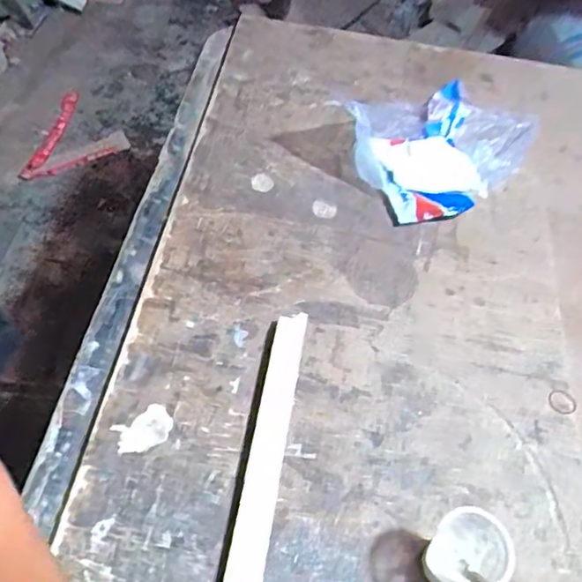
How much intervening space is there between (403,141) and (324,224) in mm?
208

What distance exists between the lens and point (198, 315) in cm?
74.6

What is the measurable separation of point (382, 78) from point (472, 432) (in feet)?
2.116

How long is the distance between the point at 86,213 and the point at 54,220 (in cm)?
9.7

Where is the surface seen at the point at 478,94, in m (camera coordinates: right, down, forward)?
(0.333, -0.348, 1.027)

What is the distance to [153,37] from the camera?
2.185 metres

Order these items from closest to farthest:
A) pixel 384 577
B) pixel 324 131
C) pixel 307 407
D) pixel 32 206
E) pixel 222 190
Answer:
pixel 384 577 → pixel 307 407 → pixel 222 190 → pixel 324 131 → pixel 32 206

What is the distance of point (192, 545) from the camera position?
59.4 centimetres

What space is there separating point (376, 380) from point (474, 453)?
0.456 feet

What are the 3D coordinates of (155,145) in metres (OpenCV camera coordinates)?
(-0.457, -0.492, 1.952)

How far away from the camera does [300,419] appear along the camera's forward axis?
676 mm

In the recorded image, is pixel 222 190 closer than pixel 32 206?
Yes

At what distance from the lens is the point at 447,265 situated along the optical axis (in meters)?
0.818

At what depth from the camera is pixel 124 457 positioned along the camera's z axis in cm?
63.5

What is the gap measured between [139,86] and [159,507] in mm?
1828

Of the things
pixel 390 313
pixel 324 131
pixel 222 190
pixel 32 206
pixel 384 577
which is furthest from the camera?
pixel 32 206

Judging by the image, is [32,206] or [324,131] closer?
[324,131]

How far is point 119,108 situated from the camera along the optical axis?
205.3 centimetres

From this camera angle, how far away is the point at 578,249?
2.807ft

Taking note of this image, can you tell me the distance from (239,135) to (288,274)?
0.955ft

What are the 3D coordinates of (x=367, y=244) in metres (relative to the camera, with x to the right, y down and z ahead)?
(0.110, -0.067, 0.832)

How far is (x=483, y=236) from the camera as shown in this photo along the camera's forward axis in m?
0.839
